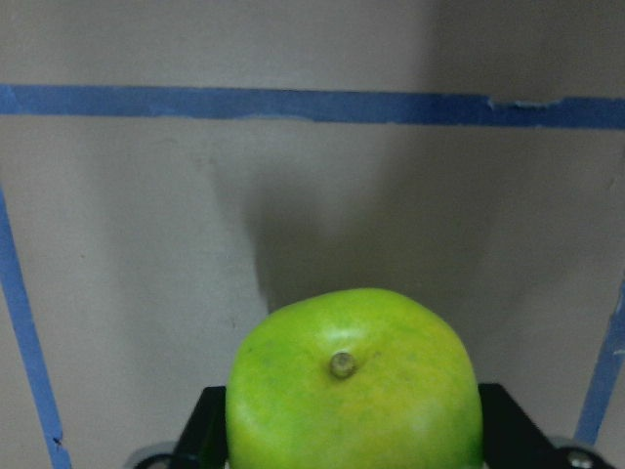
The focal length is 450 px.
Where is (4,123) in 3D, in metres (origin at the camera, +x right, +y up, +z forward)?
(-0.108, 0.039, 0.157)

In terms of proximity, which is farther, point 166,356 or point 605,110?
point 166,356

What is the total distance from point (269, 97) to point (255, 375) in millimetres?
88

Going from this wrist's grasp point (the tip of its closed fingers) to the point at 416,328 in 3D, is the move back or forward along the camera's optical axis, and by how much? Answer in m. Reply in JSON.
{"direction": "back", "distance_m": 0.025}

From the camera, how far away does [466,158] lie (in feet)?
0.502

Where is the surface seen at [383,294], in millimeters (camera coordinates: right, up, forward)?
(22, -19, 149)

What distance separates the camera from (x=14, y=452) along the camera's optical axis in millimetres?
220

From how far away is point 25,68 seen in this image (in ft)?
0.491

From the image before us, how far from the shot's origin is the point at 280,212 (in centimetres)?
16.4

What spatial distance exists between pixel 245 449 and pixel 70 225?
0.354 feet

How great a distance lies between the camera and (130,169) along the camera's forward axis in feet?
0.529

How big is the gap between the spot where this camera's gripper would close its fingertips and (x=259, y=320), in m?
0.048

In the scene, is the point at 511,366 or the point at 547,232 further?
the point at 511,366

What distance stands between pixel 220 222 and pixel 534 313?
0.125 m

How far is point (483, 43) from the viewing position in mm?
139

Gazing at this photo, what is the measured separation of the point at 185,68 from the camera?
147 millimetres

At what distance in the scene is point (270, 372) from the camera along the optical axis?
129mm

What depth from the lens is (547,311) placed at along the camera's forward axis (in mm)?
174

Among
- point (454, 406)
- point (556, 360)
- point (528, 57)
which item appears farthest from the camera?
point (556, 360)

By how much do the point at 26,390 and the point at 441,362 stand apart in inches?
7.33

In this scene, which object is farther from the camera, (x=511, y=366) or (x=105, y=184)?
(x=511, y=366)

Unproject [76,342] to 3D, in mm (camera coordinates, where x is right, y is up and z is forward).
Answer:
(-101, -45, 192)

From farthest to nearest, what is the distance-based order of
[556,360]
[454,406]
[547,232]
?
[556,360]
[547,232]
[454,406]

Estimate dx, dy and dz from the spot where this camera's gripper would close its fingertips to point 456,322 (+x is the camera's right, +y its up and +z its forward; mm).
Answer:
(43, 23, 18)

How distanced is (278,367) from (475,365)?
95 mm

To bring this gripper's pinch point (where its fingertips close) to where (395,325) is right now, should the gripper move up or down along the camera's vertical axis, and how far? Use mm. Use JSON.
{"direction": "up", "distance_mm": 31}

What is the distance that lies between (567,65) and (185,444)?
0.156 m
